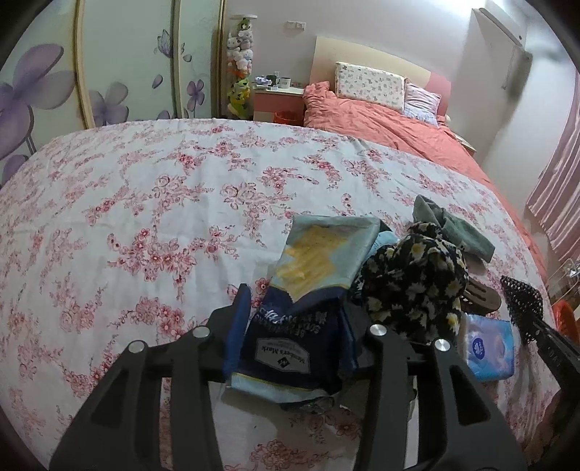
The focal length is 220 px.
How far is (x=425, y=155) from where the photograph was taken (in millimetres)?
1035

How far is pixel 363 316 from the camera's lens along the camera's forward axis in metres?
0.083

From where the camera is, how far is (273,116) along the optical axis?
5.501 ft

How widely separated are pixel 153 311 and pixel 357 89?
6.500 feet

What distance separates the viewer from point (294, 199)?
200mm

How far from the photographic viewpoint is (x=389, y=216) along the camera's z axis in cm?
20.2

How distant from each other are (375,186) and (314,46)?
202.4cm

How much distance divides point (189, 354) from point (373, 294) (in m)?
0.084

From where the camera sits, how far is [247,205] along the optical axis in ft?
0.613

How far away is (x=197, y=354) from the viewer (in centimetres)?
6.2

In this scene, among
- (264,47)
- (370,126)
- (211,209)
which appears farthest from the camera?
(264,47)

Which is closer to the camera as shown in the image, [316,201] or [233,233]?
[233,233]

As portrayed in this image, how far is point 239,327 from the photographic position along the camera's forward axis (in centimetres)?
8.1

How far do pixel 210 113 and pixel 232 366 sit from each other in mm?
2210

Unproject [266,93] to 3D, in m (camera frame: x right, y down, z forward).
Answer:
(-0.184, -1.173, 1.548)

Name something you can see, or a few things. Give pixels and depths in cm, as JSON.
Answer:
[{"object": "flowered bedspread", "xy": [144, 217], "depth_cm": 16.4}]

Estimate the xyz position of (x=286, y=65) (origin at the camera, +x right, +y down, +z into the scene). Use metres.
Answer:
(-0.020, -1.550, 1.588)

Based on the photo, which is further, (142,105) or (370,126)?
(370,126)
